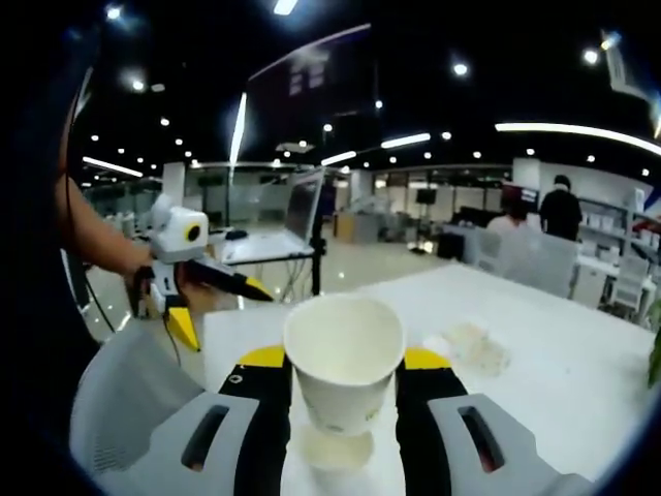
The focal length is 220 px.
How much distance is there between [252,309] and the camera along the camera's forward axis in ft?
1.828

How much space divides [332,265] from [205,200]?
5041mm

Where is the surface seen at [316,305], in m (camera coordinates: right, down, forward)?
(-0.013, 0.029, 0.116)

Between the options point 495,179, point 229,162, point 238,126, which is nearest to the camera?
point 238,126

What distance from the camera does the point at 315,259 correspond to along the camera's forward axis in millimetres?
803

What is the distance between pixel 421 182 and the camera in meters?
5.484

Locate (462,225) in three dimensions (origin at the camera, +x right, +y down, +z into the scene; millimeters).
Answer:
(2531, -530, 4054)

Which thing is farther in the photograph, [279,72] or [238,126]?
[238,126]

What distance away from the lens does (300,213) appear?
711 mm

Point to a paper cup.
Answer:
(344, 374)

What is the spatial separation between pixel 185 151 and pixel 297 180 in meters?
6.533

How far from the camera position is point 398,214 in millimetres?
5920

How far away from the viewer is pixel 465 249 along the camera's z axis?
12.527 feet

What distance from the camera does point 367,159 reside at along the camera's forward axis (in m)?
5.749

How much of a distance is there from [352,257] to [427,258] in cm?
167.5

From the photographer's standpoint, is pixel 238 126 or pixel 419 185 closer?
pixel 238 126

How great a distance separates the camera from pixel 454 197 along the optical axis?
5.142 meters

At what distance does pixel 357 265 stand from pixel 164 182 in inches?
258.75
